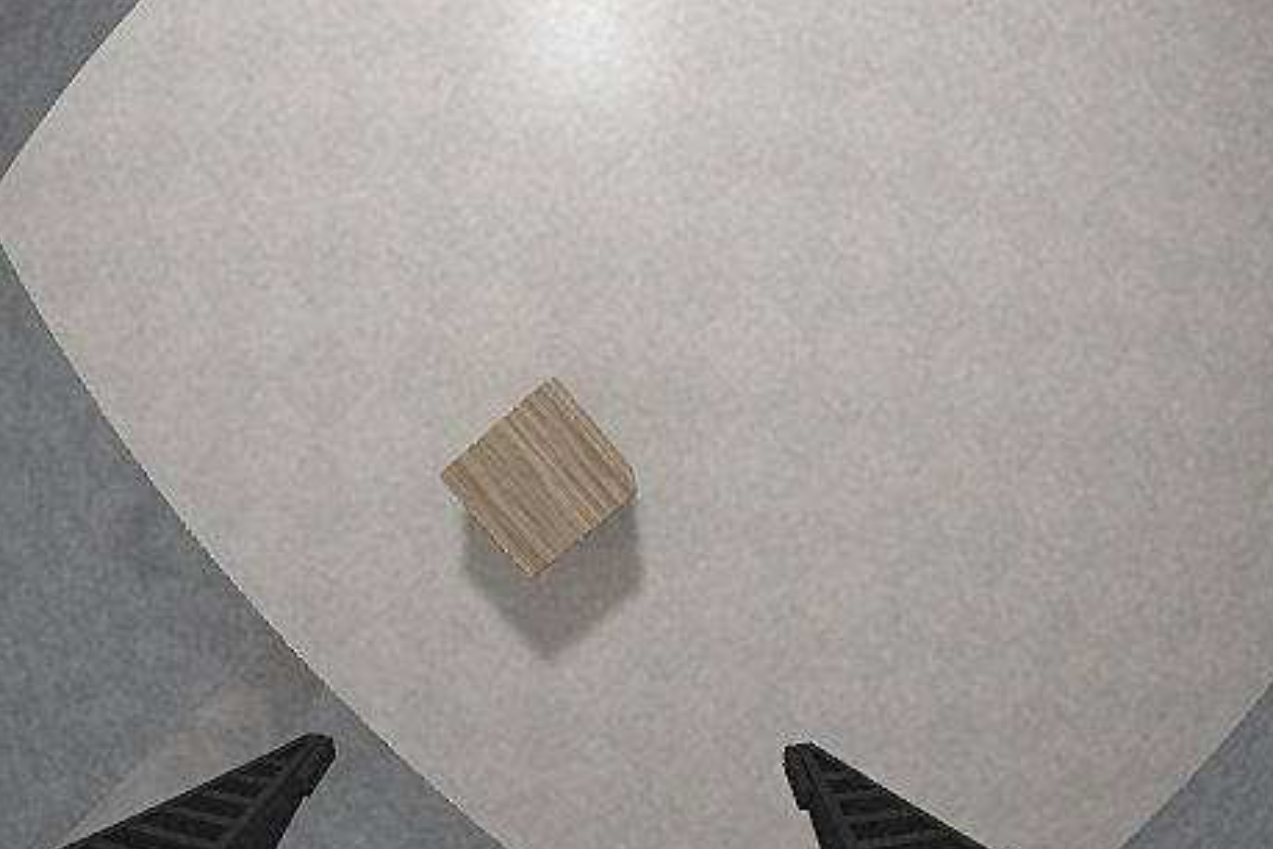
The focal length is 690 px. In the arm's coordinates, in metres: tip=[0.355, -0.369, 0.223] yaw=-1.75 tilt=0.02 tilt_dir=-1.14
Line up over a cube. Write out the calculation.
Cube: pixel (542, 478)
Where the gripper would land: (580, 545)
Gap right in the picture ≈ -0.011 m
Gap up in the picture ≈ 0.040 m
Picture right, in the arm's axes = (cos(yaw), sin(yaw)) = (cos(-1.75), sin(-1.75)) = (-0.178, -0.984)
Picture up, in the arm's axes = (-sin(yaw), cos(yaw)) = (0.984, -0.178)
Move = gap right × picture right + gap up × picture up = -0.011 × (-0.178, -0.984) + 0.040 × (0.984, -0.178) = (0.041, 0.004) m
Target = tip + move = (0.355, -0.369) + (0.041, 0.004) = (0.396, -0.365) m
Length of the move = √(0.041² + 0.004²) = 0.041 m
Lined up before moving (within 0.02 m)? 0.041 ≥ 0.02, so no
